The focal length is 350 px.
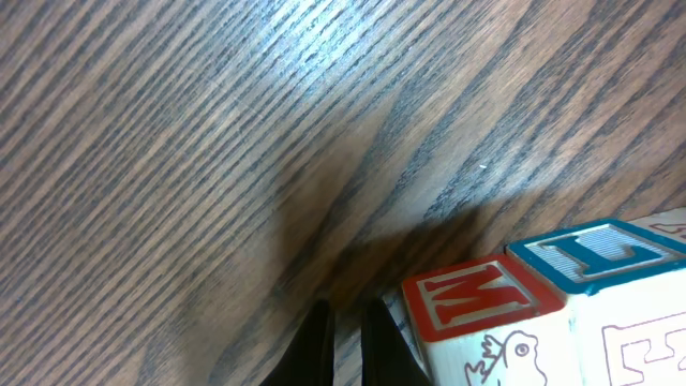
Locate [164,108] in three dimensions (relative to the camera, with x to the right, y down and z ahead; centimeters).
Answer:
(-4.6, -2.2, 8.9)

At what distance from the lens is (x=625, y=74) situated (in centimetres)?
8.6

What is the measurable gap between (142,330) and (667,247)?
136 mm

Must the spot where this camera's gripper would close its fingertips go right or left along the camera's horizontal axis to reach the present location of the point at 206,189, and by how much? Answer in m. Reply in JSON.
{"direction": "left", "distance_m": 0.036}

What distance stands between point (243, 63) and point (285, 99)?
1.3 centimetres

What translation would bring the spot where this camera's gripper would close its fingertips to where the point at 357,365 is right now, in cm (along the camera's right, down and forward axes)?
(0.5, 1.8, 0.9)

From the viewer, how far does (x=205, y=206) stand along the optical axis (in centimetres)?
9.4

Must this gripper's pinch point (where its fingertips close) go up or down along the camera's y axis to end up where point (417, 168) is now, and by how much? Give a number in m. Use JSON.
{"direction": "up", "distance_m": 0.040}

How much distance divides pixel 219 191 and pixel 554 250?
8.7 centimetres

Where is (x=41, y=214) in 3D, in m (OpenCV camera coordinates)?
(-0.083, 0.006, 0.095)

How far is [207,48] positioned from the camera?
0.282 feet

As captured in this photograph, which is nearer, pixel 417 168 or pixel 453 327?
pixel 453 327

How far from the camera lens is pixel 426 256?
0.097m

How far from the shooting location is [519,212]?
0.308 ft

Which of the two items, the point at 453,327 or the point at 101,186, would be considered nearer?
the point at 453,327

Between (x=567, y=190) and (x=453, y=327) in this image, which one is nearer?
(x=453, y=327)

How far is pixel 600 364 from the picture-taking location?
0.070m

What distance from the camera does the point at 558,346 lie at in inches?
2.70

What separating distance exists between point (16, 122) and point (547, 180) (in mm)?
140

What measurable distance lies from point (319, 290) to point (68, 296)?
0.240 feet

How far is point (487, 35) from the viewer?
0.085 m

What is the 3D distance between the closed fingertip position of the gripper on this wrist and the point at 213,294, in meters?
0.037

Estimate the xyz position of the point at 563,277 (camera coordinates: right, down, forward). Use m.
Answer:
(0.047, 0.018, 0.074)

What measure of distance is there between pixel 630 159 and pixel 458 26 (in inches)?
2.27

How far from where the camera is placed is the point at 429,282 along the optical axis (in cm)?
9.0
